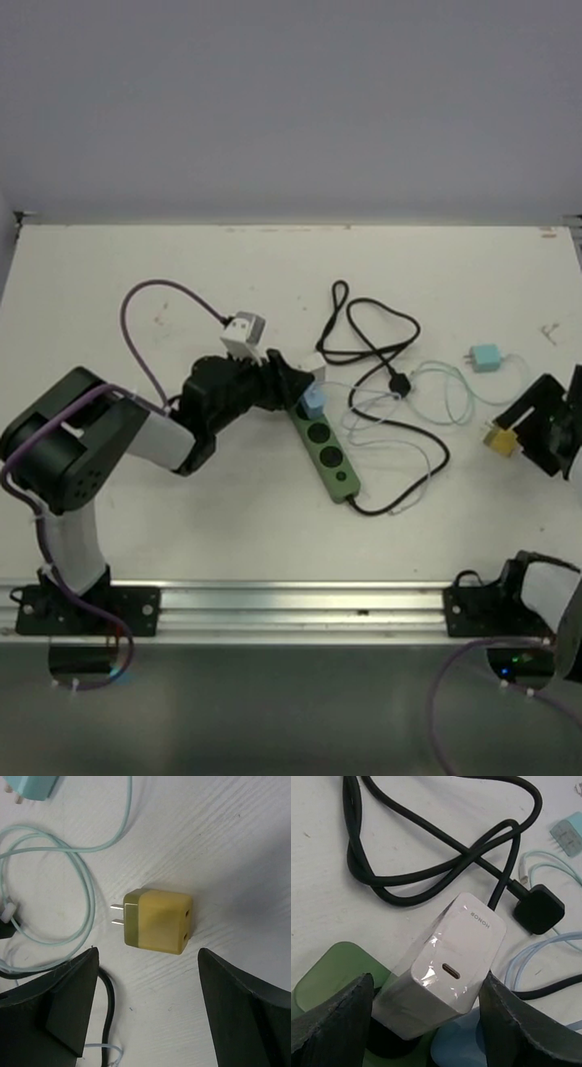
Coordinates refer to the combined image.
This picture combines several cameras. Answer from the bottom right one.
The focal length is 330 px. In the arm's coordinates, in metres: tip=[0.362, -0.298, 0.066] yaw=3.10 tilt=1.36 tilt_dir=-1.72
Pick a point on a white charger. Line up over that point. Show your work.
White charger: at (452, 965)
Spot straight below the gripper: (426, 979)
Error right in the image ≈ -0.001 m
Error up in the image ≈ -0.001 m
Image right, in the arm's axes = (cos(yaw), sin(yaw)) = (cos(3.10), sin(3.10)) = (-0.999, 0.042)
Image up, in the arm's axes = (-sin(yaw), cos(yaw)) = (-0.042, -0.999)
Move = error right × image right + error up × image up = -0.001 × (-0.999, 0.042) + (-0.001) × (-0.042, -0.999) = (0.001, 0.001) m
New position = tip + move = (0.362, -0.298) + (0.001, 0.001) = (0.363, -0.297) m
Length of the move = √(0.001² + 0.001²) = 0.001 m
Already lined up (within 0.02 m)? 0.001 < 0.02, so yes
